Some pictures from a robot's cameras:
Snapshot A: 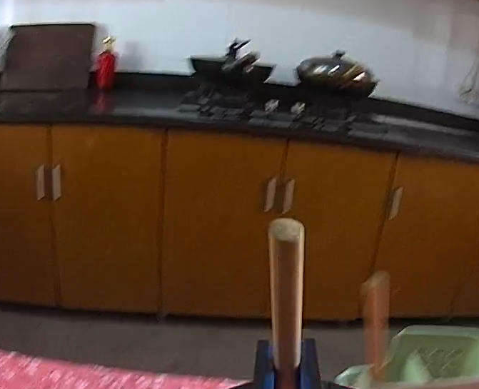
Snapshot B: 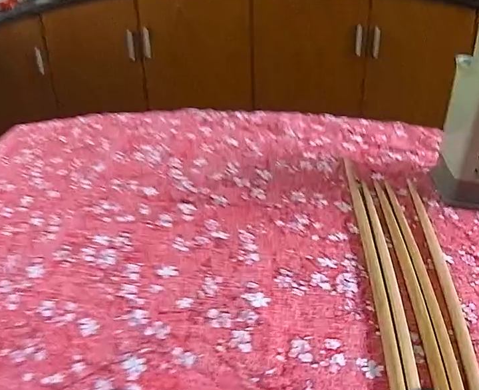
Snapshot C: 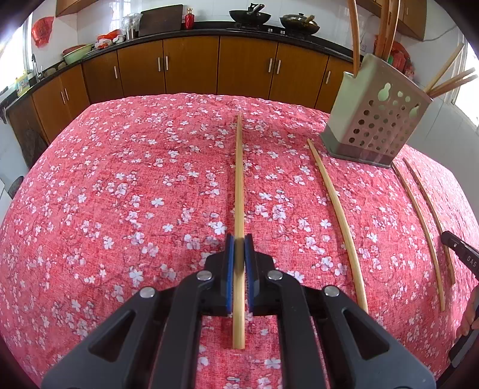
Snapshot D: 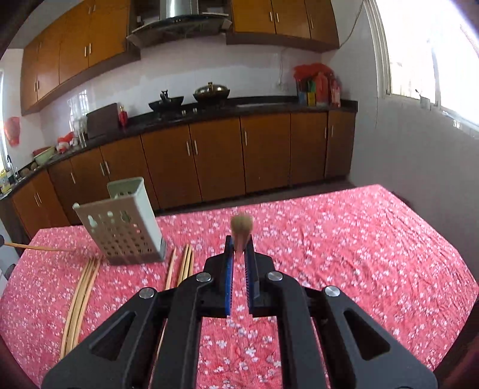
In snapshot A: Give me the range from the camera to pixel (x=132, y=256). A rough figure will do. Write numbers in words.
One hundred fifty-one centimetres.
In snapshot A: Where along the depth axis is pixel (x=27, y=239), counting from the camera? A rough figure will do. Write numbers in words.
One hundred forty-six centimetres.
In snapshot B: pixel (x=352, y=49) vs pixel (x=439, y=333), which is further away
Pixel (x=352, y=49).
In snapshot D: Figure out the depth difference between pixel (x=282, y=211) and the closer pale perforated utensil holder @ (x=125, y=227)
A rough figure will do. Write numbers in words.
Seventeen centimetres.
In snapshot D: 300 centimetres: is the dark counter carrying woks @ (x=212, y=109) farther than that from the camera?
No.
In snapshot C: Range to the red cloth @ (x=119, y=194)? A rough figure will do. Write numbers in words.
Fifteen centimetres.
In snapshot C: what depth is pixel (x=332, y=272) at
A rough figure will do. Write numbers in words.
Twelve centimetres.
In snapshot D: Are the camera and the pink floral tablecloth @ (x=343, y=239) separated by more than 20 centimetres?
Yes.
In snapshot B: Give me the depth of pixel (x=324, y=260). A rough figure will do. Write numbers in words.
Twenty-four centimetres.
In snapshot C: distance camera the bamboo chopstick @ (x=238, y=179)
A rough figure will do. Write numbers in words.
Seventeen centimetres.
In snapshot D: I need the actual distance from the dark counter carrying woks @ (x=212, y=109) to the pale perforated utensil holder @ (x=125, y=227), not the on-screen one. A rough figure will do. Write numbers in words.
One hundred forty centimetres.
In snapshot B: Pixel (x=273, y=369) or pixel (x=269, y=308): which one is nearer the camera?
Pixel (x=273, y=369).
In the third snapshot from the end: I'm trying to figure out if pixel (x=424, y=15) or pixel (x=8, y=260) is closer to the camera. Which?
Pixel (x=8, y=260).
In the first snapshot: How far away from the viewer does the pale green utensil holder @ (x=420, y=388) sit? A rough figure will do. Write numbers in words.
Twenty-seven centimetres.
